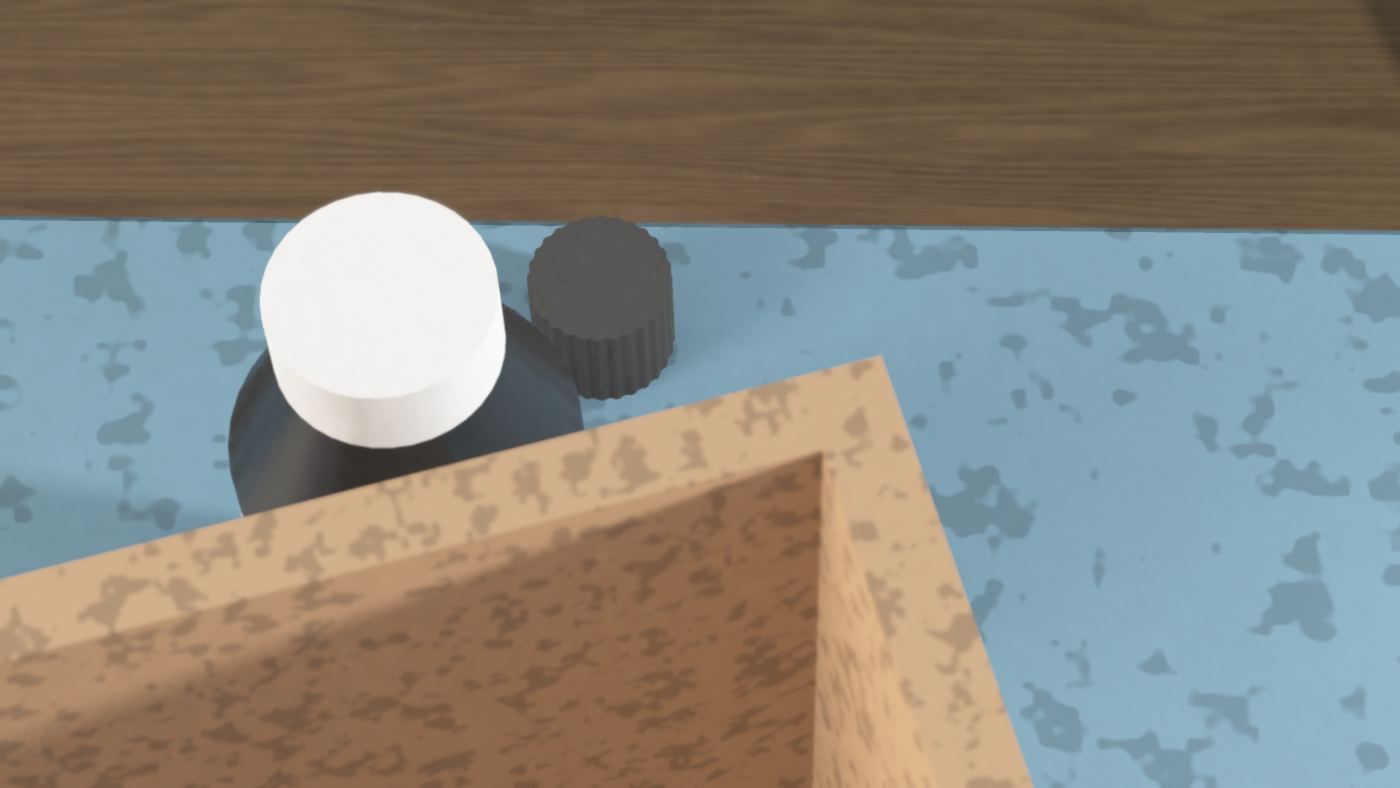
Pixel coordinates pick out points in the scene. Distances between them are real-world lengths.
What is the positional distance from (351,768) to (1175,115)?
3.361 feet

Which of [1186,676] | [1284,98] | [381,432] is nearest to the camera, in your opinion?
[381,432]

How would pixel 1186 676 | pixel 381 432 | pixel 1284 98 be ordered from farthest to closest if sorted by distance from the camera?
pixel 1284 98 → pixel 1186 676 → pixel 381 432

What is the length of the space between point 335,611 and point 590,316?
0.24m

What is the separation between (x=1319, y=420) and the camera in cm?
57.7

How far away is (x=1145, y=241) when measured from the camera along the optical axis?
1.947ft

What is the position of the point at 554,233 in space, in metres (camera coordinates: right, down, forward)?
(-0.024, -0.026, 0.573)

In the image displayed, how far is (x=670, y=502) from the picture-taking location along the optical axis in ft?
1.06

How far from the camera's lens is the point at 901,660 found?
31.4 centimetres

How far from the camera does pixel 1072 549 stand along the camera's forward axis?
56.6cm

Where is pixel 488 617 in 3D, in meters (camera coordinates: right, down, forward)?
(-0.020, 0.021, 0.334)

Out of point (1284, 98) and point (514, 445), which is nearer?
point (514, 445)

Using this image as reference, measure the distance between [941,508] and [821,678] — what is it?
0.21 metres

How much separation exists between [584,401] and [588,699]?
8.88 inches

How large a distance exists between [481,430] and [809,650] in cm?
10.5

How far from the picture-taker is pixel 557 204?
4.369ft

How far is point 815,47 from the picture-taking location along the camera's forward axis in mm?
1364

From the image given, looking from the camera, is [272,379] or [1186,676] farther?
[1186,676]

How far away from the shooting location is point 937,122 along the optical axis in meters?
1.35

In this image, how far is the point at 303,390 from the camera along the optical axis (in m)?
0.44

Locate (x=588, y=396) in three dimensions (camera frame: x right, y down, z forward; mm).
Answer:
(-18, 0, 580)

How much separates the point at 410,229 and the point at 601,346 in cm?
11.8
